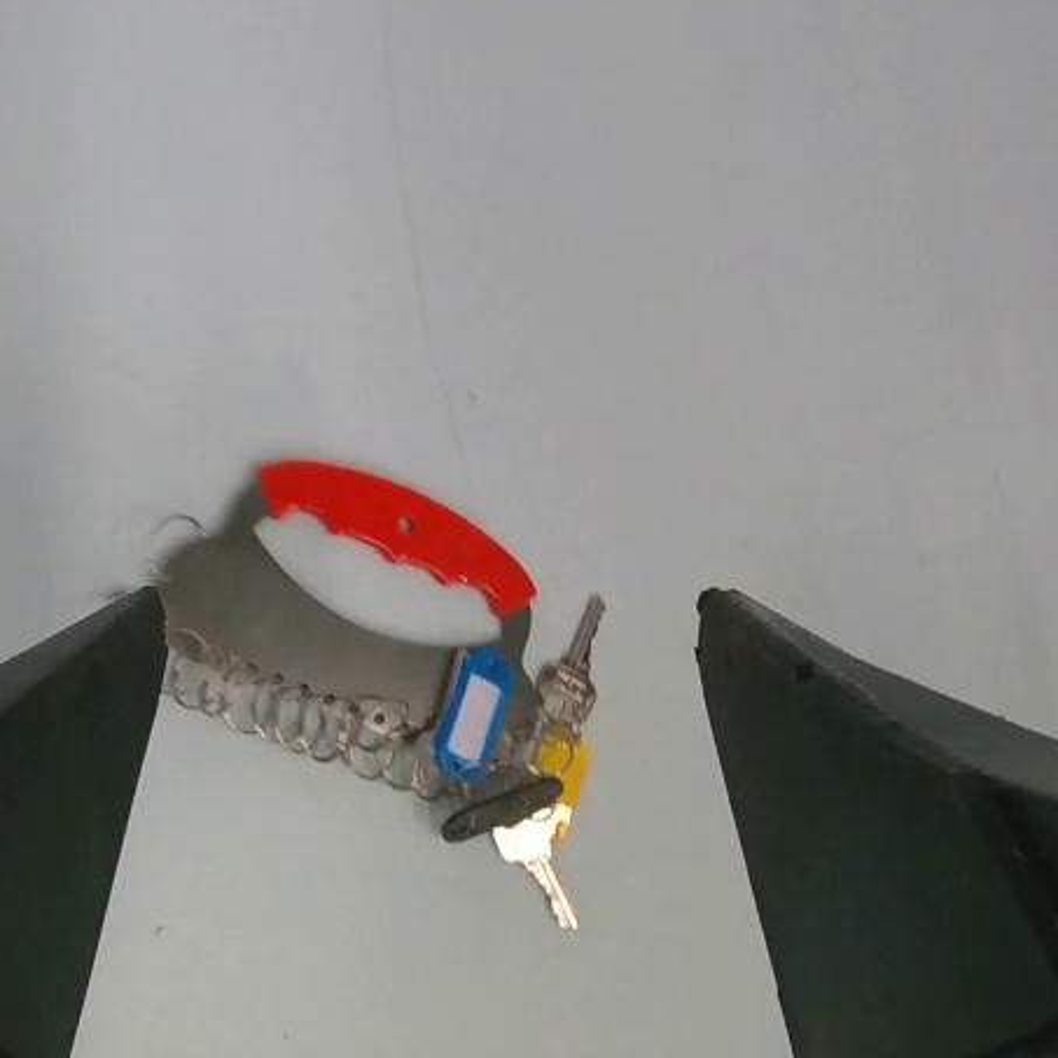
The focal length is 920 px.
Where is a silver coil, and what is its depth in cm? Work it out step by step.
Location: (365, 732)
Edge pixels: (298, 753), (320, 691)
Size in the image = sqrt((320 - 298)^2 + (753 - 691)^2) = 66 px
True size: about 2.3 cm
Depth = focal length * true size / size in the image = 920 * 2.3 / 66 = 32.1 cm
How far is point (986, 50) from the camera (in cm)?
57.8
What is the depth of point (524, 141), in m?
0.428
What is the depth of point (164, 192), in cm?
35.7
